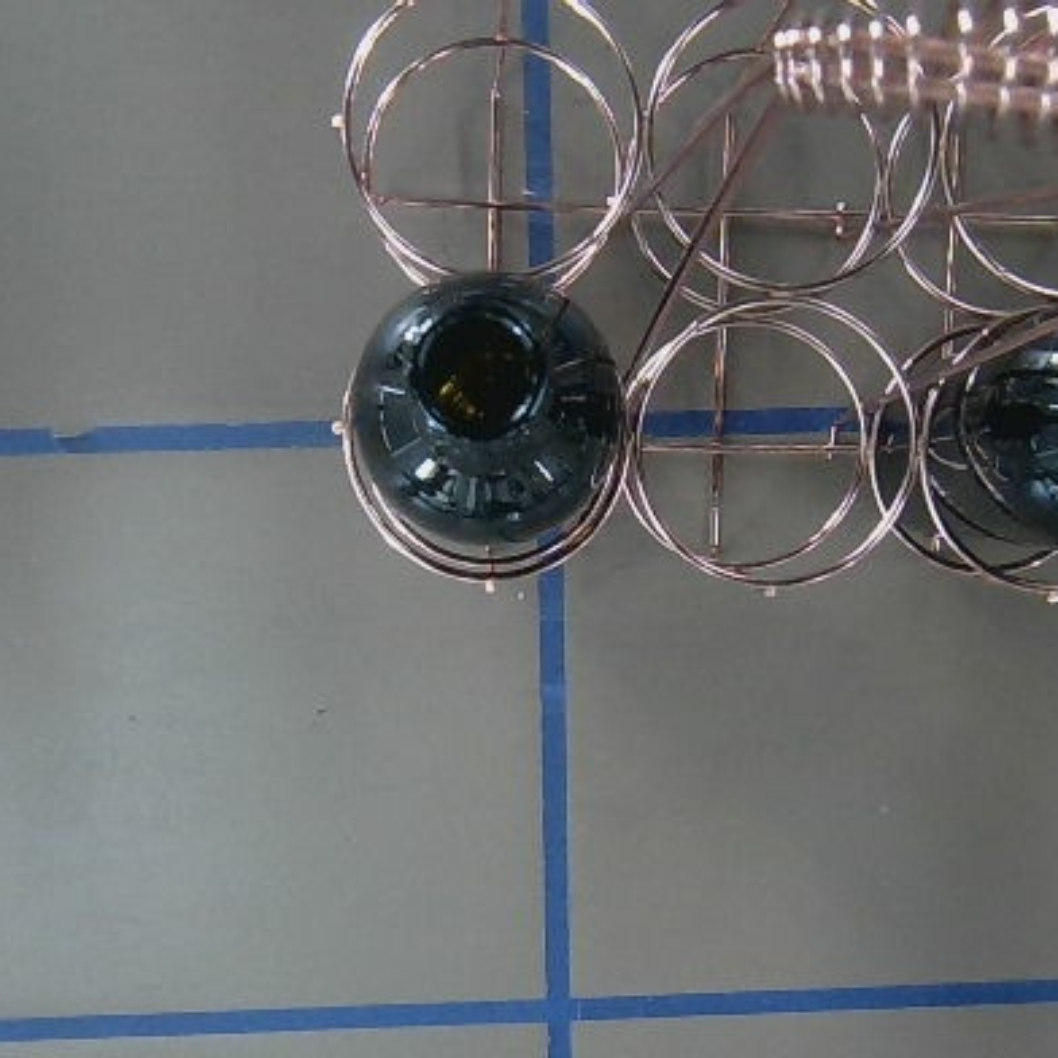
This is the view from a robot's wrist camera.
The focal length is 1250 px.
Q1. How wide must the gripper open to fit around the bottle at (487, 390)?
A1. roughly 7.1 cm

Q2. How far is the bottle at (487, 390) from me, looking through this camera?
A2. Looks like 23.2 cm.

